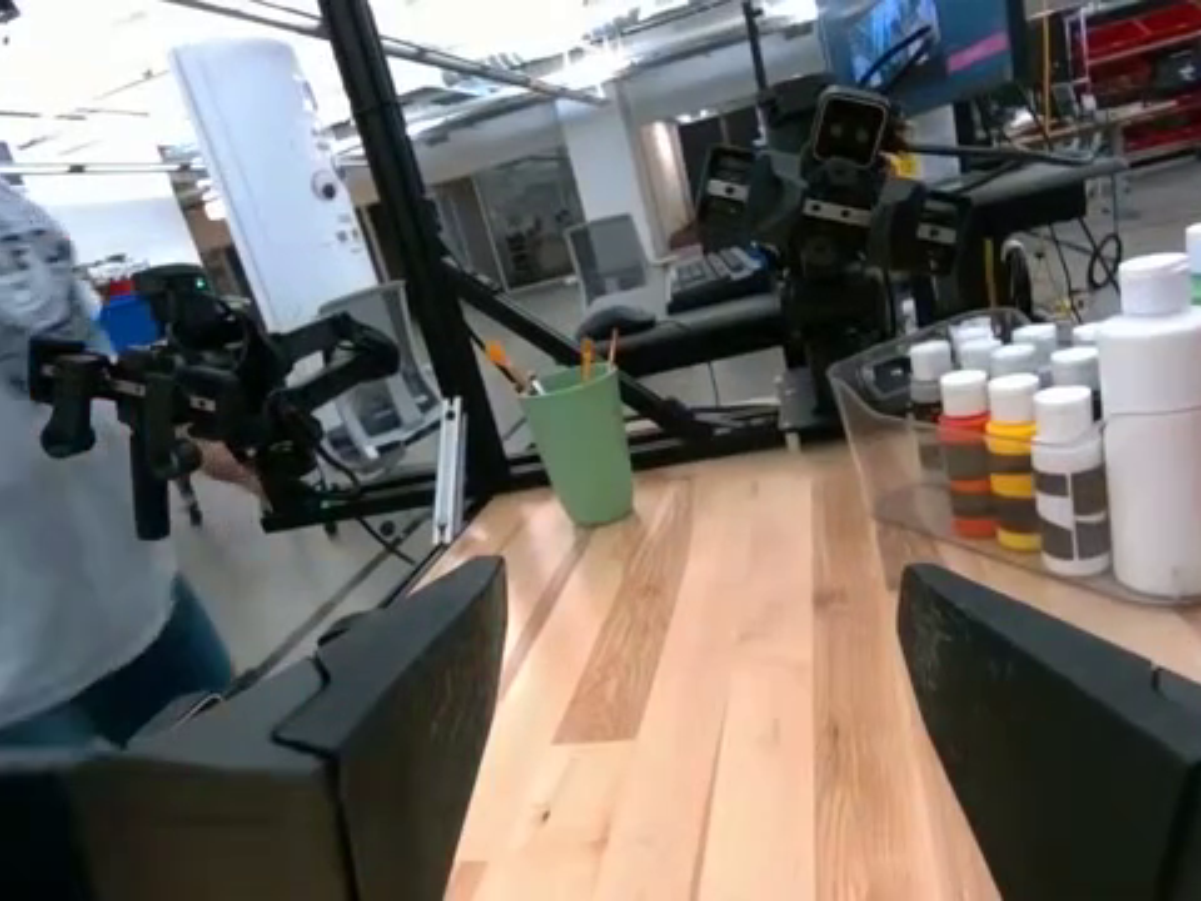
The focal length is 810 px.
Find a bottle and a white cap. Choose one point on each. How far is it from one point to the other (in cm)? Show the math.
Bottle: pixel (1162, 341), depth ~ 35.6 cm
White cap: pixel (1157, 276), depth ~ 35.7 cm
Gap across the image ~ 2.9 cm
Depth gap = 35.7 - 35.6 = 0.1 cm
Total distance = sqrt(gap across the image**2 + depth gap**2) = sqrt(2.9**2 + 0.1**2) = 2.9 cm
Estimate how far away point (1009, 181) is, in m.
1.024
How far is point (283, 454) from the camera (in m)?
0.895
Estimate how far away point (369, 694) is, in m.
0.067
